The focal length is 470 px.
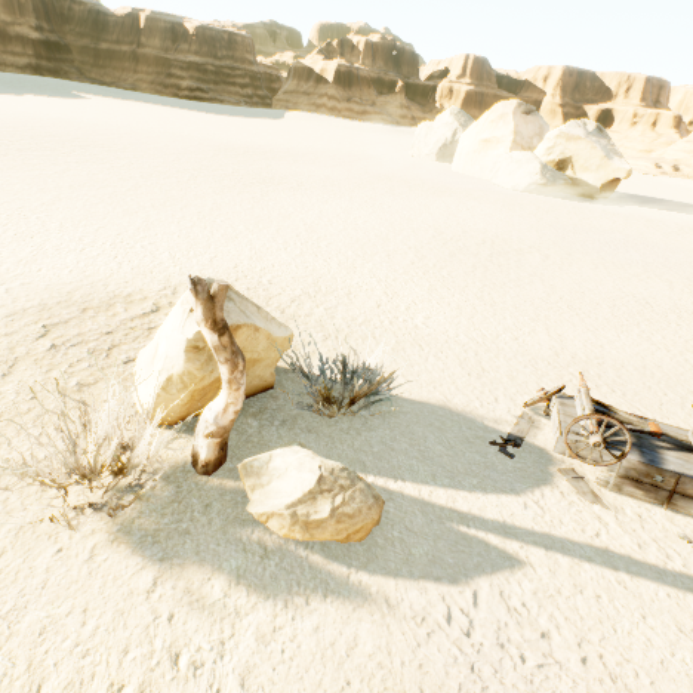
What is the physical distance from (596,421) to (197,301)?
514cm

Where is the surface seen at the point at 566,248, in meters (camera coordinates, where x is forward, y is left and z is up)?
(18.30, -8.27, 3.82)

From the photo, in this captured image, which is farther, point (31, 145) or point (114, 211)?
point (31, 145)

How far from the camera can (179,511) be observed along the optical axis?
198 inches

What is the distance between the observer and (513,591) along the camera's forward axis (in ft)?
16.2

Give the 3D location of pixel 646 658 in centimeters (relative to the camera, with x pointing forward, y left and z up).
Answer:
(463, -259, -268)

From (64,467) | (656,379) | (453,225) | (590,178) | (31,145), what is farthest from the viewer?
(590,178)

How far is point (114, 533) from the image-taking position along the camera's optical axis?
466 cm

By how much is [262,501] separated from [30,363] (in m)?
4.43

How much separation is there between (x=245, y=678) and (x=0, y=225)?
41.5 ft

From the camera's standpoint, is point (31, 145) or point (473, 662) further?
point (31, 145)

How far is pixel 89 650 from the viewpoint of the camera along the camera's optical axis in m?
3.78

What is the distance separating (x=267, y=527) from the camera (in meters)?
5.05

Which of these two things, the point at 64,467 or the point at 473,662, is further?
the point at 64,467

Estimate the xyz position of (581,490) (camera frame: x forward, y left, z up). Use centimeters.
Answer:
(636, -290, -176)

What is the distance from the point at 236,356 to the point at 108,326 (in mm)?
4384

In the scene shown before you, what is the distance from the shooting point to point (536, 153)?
107 ft

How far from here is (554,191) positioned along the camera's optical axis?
30.9 m

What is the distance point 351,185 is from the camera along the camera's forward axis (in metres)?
24.3

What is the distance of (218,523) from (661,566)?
4.71 metres

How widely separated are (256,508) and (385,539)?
55.0 inches

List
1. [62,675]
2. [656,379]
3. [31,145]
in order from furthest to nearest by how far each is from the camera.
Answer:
[31,145] > [656,379] > [62,675]

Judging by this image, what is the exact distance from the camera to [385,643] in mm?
4285
